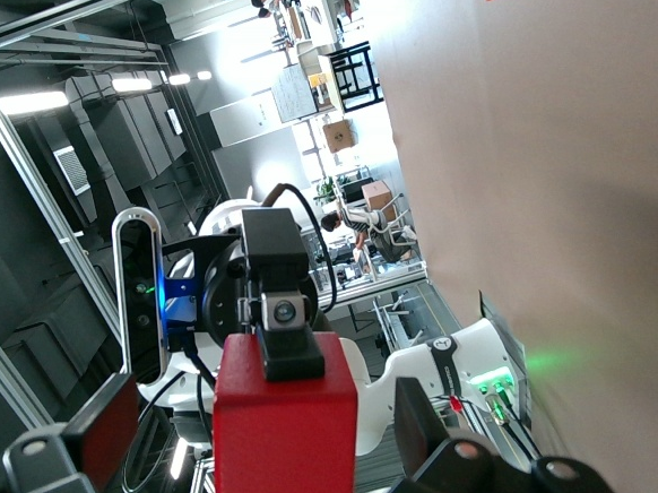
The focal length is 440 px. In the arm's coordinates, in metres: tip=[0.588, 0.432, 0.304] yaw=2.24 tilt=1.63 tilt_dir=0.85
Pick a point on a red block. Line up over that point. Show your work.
Red block: pixel (285, 434)
Where the gripper would land: (294, 379)
Offset right in the picture ≈ 0.012 m, after correcting for the viewing angle (in raw pixels, the point is left of the landing spot)
Offset up in the picture ≈ 0.013 m, after correcting for the viewing angle (in raw pixels, the point is below the landing spot)
Picture right, in the arm's axes = (cos(yaw), sin(yaw)) = (cos(2.24), sin(2.24)) = (-0.620, 0.784)
Picture up, in the arm's axes = (-sin(yaw), cos(yaw)) = (-0.784, -0.620)
Move = offset right * picture right + offset up * picture up = 0.012 * (-0.620, 0.784) + 0.013 * (-0.784, -0.620) = (-0.018, 0.001) m
New position = tip + move = (0.588, 0.432) + (-0.018, 0.001) = (0.570, 0.433) m
Length of the move = sqrt((-0.018)^2 + 0.001^2) = 0.018 m
Lined up before moving (within 0.02 m)? 0.018 < 0.02, so yes
